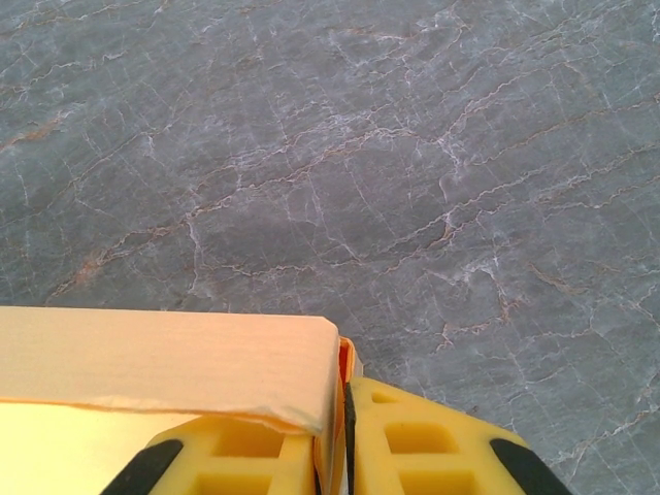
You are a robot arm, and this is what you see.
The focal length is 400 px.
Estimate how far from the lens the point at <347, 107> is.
0.234 m
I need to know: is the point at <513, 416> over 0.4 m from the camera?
no
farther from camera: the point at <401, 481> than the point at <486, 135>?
no
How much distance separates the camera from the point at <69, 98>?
0.253 m
